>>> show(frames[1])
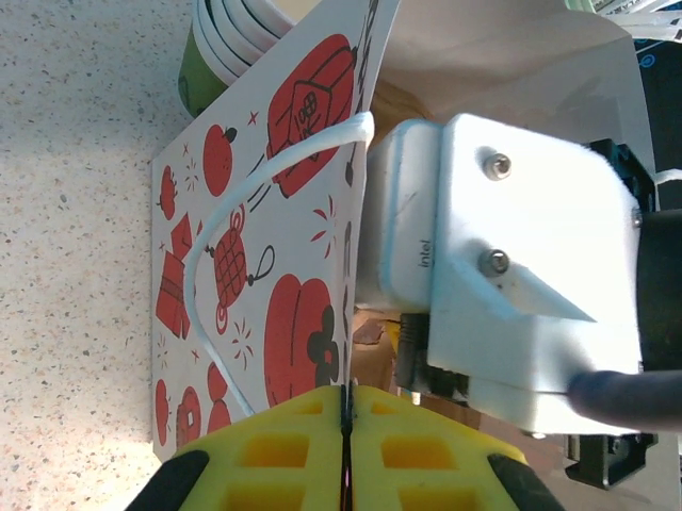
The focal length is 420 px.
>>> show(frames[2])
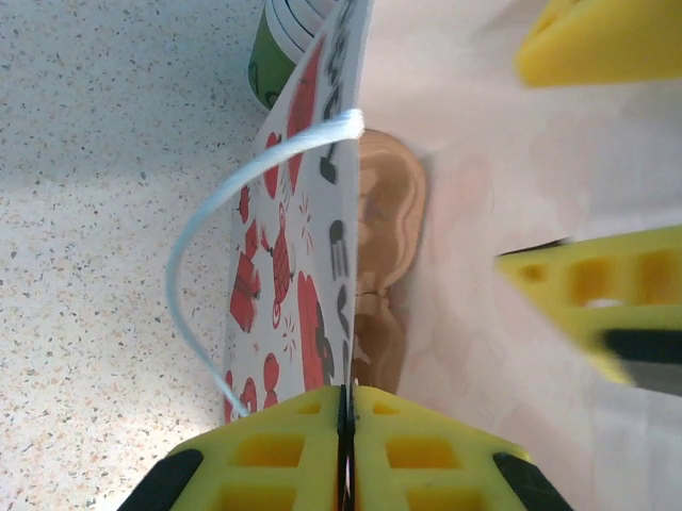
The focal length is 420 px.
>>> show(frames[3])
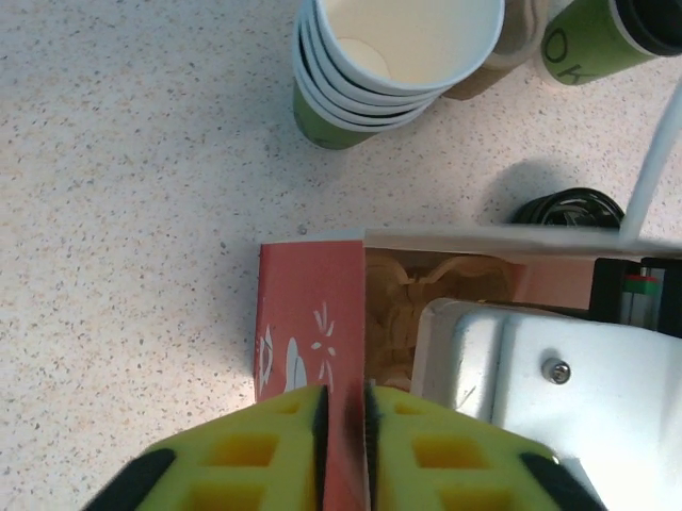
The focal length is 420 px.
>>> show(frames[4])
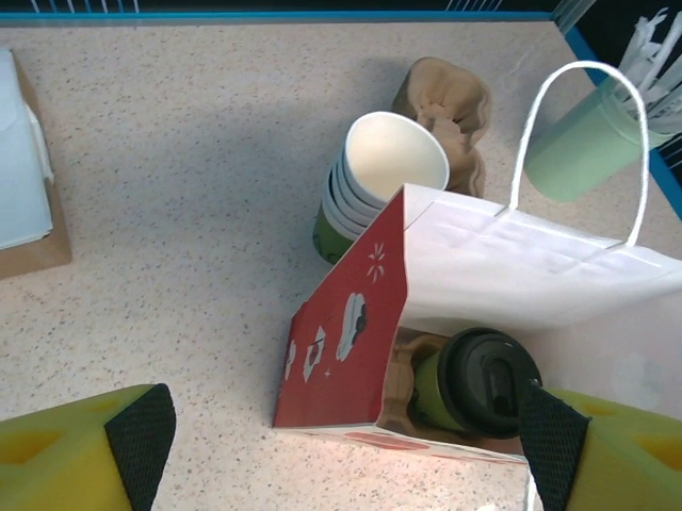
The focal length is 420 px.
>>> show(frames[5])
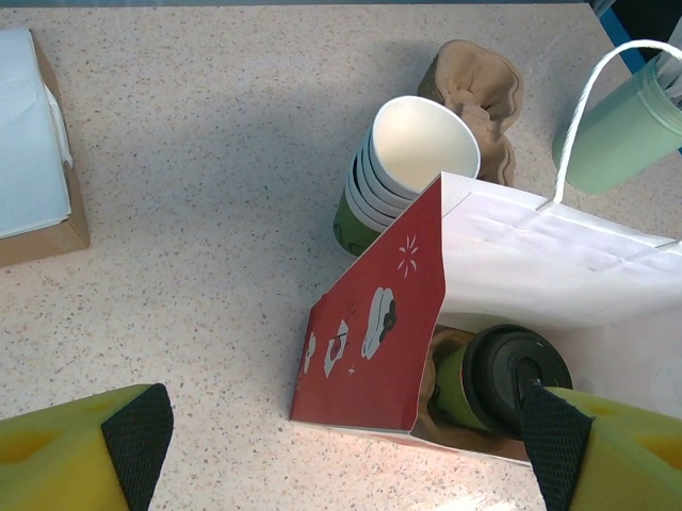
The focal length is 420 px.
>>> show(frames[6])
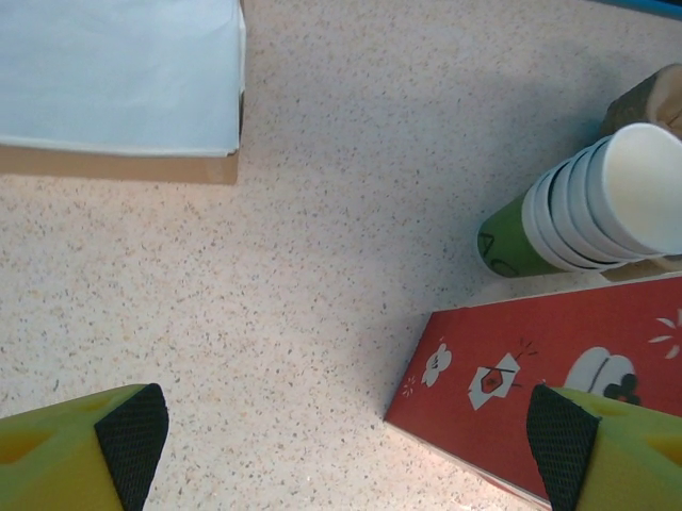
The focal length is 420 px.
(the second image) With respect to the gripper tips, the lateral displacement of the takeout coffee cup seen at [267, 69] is 5.8 centimetres to the left.
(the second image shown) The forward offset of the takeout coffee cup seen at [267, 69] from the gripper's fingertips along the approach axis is 24.8 centimetres.
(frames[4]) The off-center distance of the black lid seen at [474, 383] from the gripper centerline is 9.8 centimetres to the right.
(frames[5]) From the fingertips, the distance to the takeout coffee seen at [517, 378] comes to 25.7 centimetres.
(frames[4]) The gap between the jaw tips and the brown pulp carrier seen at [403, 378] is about 31.2 centimetres.
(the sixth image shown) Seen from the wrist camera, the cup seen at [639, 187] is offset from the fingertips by 19.7 centimetres to the right.
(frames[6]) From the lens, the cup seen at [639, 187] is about 27.8 centimetres away.
